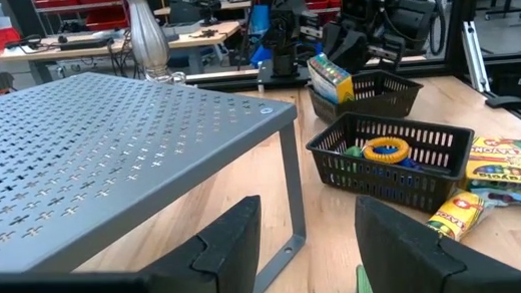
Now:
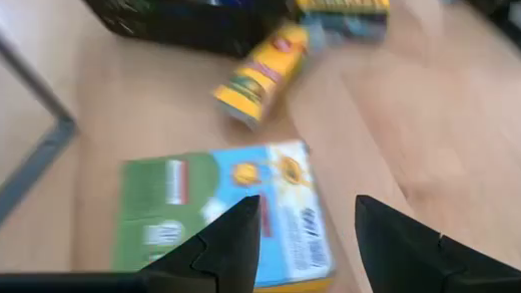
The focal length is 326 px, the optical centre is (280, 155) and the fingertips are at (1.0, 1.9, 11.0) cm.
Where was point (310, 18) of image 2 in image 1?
[478, 189]
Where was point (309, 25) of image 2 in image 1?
[478, 194]
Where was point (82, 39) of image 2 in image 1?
[302, 184]
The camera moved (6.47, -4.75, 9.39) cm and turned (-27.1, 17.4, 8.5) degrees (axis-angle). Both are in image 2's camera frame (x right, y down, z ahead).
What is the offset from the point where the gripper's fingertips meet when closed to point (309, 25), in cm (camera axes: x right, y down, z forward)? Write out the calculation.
In image 1: (478, 194)
Lens distortion: small
With the camera's turn undone = (478, 194) rotated by (27.1, -17.4, -8.5) degrees = (361, 17)
Shift in x = 361 - 309 = 52 px
Pixels from centre = 361 - 280 = 81 px
Depth = (focal length * move right - pixels from centre * move ahead) / shift = (326 * 6.47 - 81 * 9.39) / 52 = (2109.22 - 760.59) / 52 = 1348.63 / 52 = 25.9 cm
Right of the camera = (x - centre x) * depth / focal length = (309 - 280) * 25.9 / 326 = 2.3 cm
Down from the camera = (y - centre y) * depth / focal length = (25 - 155) * 25.9 / 326 = -10.3 cm
Offset = (right, down, depth) - fingertips = (2.3, -10.3, 25.9) - (1.0, 1.9, 11.0) = (1.3, -12.2, 14.9) cm
Between the fingers? no
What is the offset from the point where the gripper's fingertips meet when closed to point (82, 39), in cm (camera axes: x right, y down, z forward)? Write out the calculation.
In image 1: (302, 184)
Lens distortion: small
With the camera's turn undone = (302, 184) rotated by (27.1, -17.4, -8.5) degrees = (190, 25)
Shift in x = 190 - 82 = 108 px
Pixels from centre = 190 - 280 = -90 px
Depth = (focal length * move right - pixels from centre * move ahead) / shift = (326 * 6.47 - (-90) * 9.39) / 108 = (2109.22 - (-845.1)) / 108 = 2954.32 / 108 = 27.4 cm
Right of the camera ~ -16.9 cm
Down from the camera ~ -9.9 cm
Offset = (right, down, depth) - fingertips = (-16.9, -9.9, 27.4) - (1.0, 1.9, 11.0) = (-17.9, -11.8, 16.4) cm
Between the fingers? no
